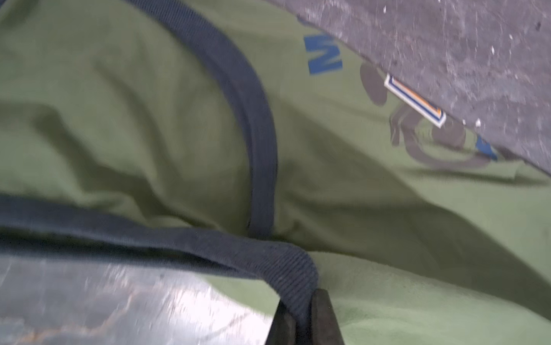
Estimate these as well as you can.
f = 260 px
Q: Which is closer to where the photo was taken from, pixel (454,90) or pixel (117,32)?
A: pixel (117,32)
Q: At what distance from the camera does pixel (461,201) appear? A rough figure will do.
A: approximately 21 centimetres
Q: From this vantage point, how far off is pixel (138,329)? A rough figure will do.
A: approximately 20 centimetres
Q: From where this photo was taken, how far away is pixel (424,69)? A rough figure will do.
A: approximately 22 centimetres
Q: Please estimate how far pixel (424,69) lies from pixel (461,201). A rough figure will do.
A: approximately 12 centimetres
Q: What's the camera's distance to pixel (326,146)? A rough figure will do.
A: approximately 20 centimetres
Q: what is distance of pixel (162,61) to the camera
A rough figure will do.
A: approximately 19 centimetres
